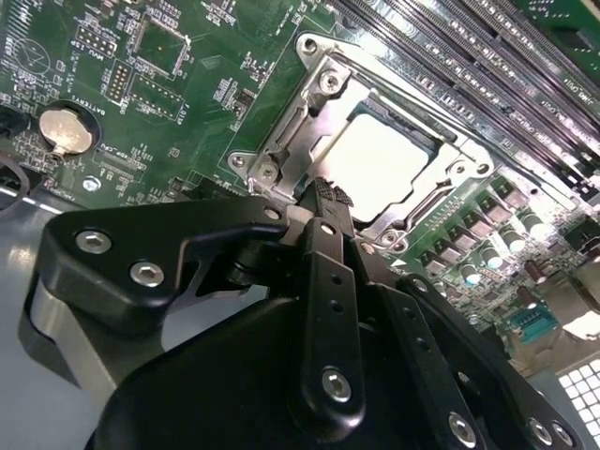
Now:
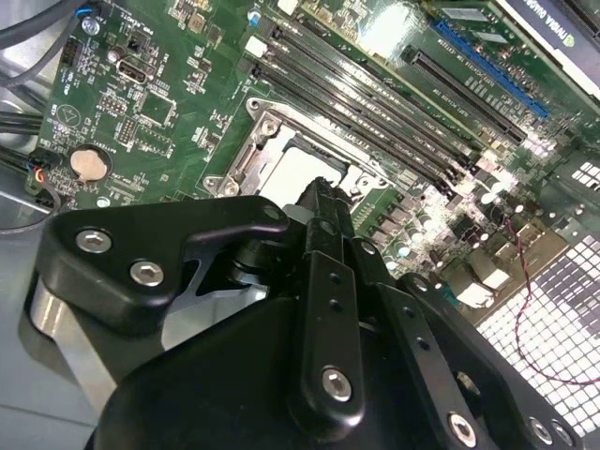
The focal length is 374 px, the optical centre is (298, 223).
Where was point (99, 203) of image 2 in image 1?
[87, 185]
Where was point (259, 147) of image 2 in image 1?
[312, 112]
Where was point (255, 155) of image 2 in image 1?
[306, 123]
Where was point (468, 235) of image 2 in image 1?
[591, 246]
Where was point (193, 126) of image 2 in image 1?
[216, 77]
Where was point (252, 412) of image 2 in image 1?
on the gripper
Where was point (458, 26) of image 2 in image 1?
out of view
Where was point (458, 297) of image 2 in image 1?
[565, 325]
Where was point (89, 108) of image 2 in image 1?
[61, 45]
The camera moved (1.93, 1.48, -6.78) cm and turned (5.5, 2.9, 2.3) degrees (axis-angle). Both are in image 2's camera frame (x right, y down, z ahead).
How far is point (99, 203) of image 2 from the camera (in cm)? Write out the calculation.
Match in image 1: (87, 185)
Lens distortion: small
With the camera's turn undone = (87, 185) rotated by (-5.5, -2.9, -2.3) degrees = (62, 230)
Parallax in x = 62 - 99 = -37 px
Pixels from centre = 62 - 298 = -236 px
Depth = (focal length * move right - pixels from centre * move ahead) / parallax = (374 * 1.93 - (-236) * (-6.78)) / (-37) = (721.82 - 1600.08) / (-37) = -878.26 / (-37) = 23.7 cm
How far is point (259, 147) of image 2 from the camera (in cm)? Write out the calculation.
Match in image 1: (312, 112)
Lens distortion: small
With the camera's turn undone = (312, 112) rotated by (-5.5, -2.9, -2.3) degrees = (289, 150)
Parallax in x = 289 - 259 = 30 px
Pixels from centre = 289 - 298 = -9 px
Depth = (focal length * move right - pixels from centre * move ahead) / parallax = (374 * 1.93 - (-9) * (-6.78)) / 30 = (721.82 - 61.02) / 30 = 660.8 / 30 = 22.0 cm
